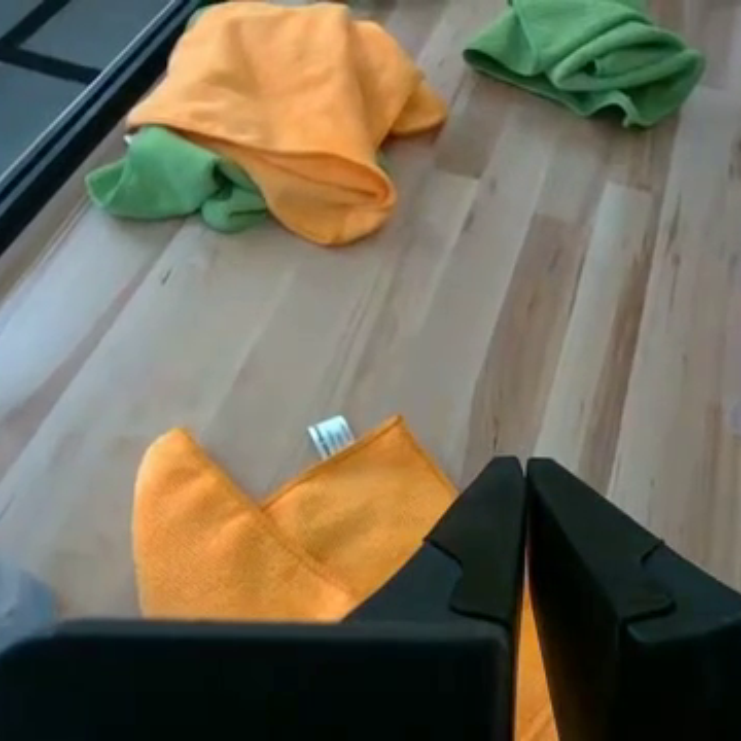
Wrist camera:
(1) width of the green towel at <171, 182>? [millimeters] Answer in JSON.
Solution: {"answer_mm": 50}
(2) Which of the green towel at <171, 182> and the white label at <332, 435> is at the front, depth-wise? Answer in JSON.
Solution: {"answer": "white label"}
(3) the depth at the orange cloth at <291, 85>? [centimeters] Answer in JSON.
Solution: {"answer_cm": 46.8}
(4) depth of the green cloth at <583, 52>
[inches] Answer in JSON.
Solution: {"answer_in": 19.8}
